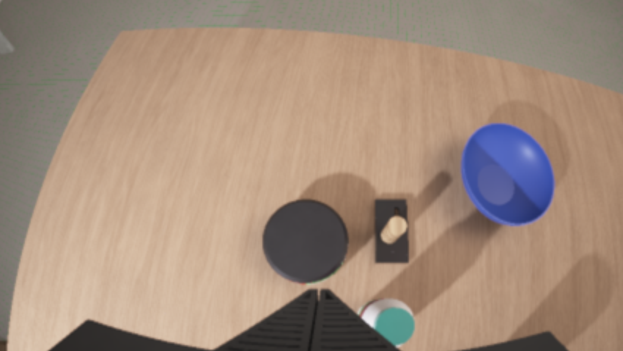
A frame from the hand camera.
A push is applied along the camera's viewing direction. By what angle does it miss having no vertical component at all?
67°
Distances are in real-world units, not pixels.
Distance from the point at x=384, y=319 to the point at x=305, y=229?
0.121 m
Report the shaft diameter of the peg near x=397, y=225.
0.018 m
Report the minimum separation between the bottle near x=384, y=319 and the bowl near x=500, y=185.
0.129 m
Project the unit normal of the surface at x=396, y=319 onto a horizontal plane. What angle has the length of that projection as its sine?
0°
